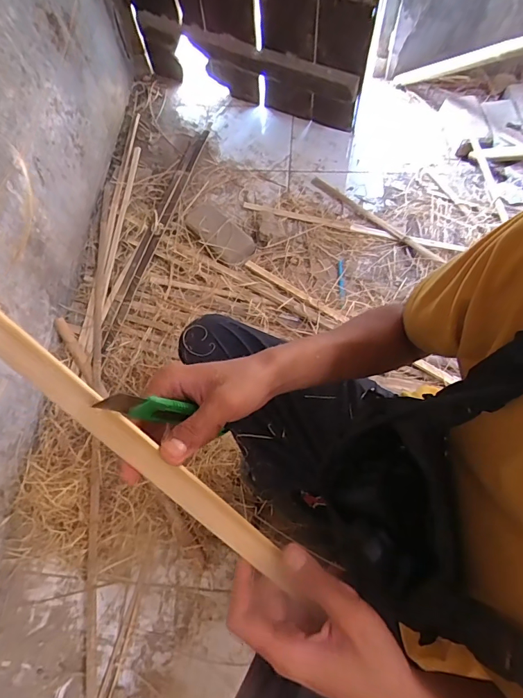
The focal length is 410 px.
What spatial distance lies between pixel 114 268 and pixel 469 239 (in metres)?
1.014

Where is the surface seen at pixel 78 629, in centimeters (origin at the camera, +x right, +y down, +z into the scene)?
(-38.5, 59.1, 86.4)

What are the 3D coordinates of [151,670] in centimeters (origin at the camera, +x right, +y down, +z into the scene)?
(-22.4, 65.5, 83.5)

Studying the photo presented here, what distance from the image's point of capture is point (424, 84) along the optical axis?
1463 millimetres

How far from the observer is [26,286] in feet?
3.188

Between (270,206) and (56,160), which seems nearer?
(56,160)

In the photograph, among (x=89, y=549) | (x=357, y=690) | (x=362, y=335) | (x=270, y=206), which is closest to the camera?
(x=357, y=690)

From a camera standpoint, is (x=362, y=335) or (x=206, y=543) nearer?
(x=362, y=335)

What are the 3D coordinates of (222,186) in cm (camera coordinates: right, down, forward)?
(-12.4, -51.3, 129.5)

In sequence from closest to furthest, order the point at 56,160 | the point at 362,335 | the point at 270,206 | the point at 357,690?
the point at 357,690, the point at 362,335, the point at 56,160, the point at 270,206

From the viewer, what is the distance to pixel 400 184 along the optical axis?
1290 millimetres

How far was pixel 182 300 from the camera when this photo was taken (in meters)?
1.115

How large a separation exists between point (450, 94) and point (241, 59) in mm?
742

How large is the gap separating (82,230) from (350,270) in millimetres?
793

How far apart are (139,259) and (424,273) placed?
80.0cm

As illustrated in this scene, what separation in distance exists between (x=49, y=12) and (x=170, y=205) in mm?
522

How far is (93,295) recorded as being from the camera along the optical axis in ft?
3.674

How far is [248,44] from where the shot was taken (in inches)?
50.03

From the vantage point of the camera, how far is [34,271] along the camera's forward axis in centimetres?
100.1

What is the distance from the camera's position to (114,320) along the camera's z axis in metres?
1.097

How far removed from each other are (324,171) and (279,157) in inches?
6.21

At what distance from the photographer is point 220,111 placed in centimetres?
143.3

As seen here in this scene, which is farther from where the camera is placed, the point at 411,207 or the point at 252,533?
the point at 411,207
